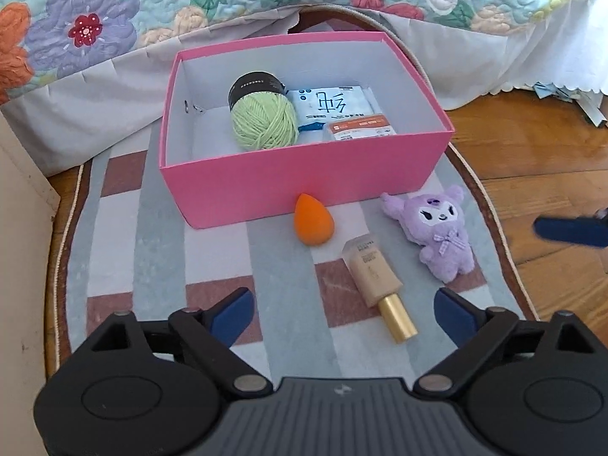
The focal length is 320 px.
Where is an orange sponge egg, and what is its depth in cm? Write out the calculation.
Location: (313, 220)
Endpoints: (314, 197), (314, 246)
Apparent size = 246 − 197 = 49 px
True size ≈ 4.9 cm
Distance = focal length × true size / apparent size = 320 × 4.9 / 49 = 32.0 cm
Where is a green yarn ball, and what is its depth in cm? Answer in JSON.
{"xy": [263, 120], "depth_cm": 32.9}
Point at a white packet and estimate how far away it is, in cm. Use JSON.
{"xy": [337, 111], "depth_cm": 41.1}
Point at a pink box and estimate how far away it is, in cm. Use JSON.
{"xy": [295, 185], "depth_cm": 30.2}
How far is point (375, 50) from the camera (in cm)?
39.8
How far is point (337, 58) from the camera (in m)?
0.397
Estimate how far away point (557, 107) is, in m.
0.594
